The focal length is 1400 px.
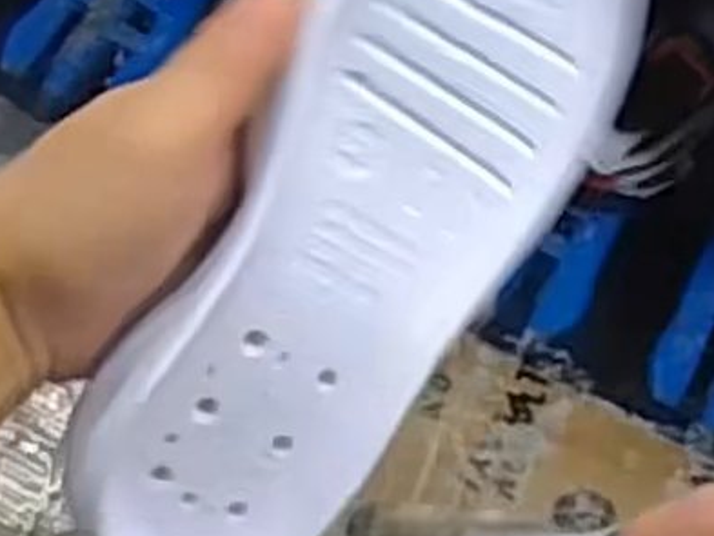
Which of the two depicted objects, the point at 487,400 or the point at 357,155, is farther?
the point at 487,400

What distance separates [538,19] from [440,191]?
5.4 centimetres

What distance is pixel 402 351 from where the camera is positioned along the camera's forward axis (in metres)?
0.386

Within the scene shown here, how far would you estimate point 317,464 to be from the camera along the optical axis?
1.274 feet

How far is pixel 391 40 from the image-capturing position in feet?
1.169

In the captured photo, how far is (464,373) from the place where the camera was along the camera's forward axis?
2.292 ft

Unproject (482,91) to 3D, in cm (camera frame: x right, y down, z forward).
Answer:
(3.3, -4.7, 37.0)

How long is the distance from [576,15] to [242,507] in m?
0.163

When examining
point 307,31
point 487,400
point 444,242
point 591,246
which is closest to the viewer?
point 307,31

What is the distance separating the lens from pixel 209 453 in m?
0.387

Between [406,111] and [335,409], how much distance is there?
85 millimetres

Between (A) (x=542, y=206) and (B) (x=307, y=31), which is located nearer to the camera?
(B) (x=307, y=31)

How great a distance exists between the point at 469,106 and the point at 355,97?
32 mm

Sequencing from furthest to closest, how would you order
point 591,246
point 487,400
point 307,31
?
point 591,246 > point 487,400 > point 307,31

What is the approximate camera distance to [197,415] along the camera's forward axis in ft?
1.251

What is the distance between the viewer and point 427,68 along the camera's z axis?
0.363 metres

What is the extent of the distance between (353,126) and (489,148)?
3.9cm

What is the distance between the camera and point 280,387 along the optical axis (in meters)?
0.386

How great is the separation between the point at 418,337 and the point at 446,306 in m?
0.011

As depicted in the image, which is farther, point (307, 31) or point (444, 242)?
point (444, 242)

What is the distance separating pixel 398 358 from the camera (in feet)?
1.265

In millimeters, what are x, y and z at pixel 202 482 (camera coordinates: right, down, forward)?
(-43, 59, 388)

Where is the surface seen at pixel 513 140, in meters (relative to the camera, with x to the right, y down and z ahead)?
(0.042, -0.035, 0.378)
